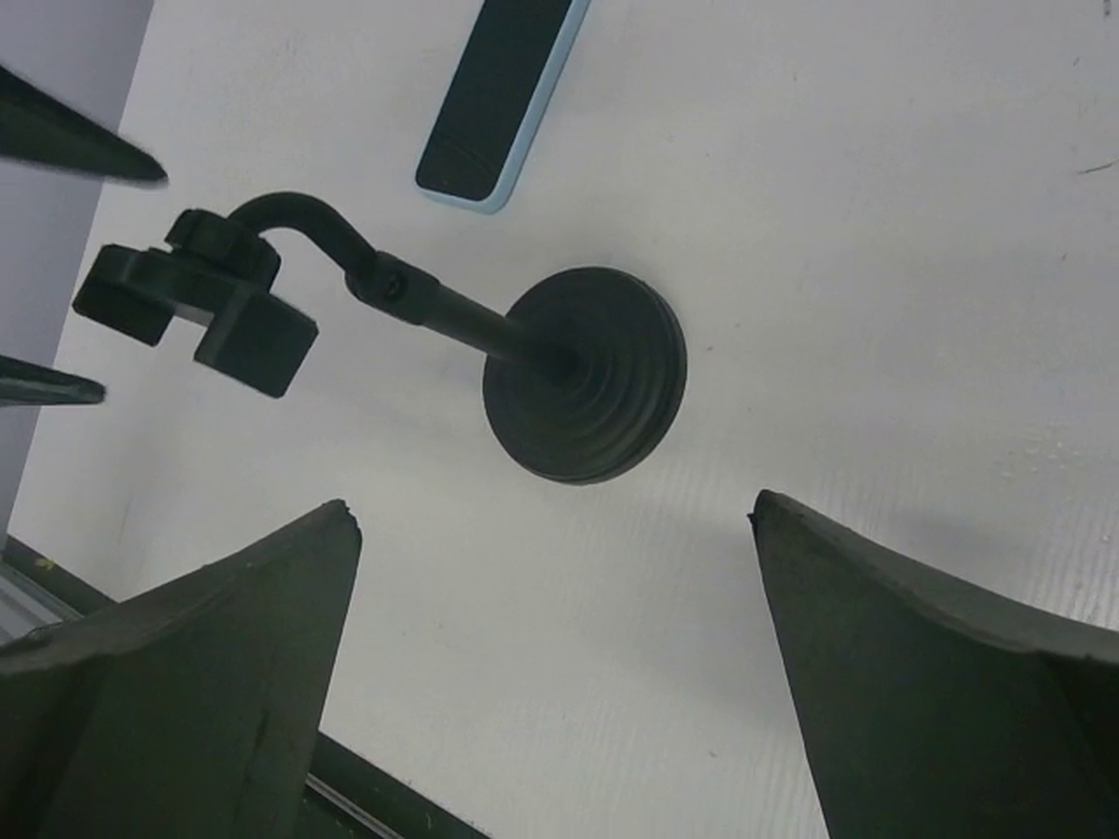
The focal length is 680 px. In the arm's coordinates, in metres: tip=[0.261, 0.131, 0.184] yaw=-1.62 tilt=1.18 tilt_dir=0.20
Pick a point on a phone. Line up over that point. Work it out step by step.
Phone: pixel (504, 90)
Where the gripper would land: (763, 547)
Gap right in the image ≈ -0.129 m
Gap up in the image ≈ 0.271 m
Image right, in the arm's axes = (cos(yaw), sin(yaw)) = (cos(-1.62), sin(-1.62)) = (-0.049, -0.999)
Image up, in the arm's axes = (-sin(yaw), cos(yaw)) = (0.999, -0.049)
Move = gap right × image right + gap up × image up = -0.129 × (-0.049, -0.999) + 0.271 × (0.999, -0.049) = (0.277, 0.116) m
Goal = tip + move = (0.261, 0.131) + (0.277, 0.116) = (0.538, 0.247) m
Length of the move = √(0.277² + 0.116²) = 0.300 m
Lined up before moving (within 0.02 m)? 0.300 ≥ 0.02, so no
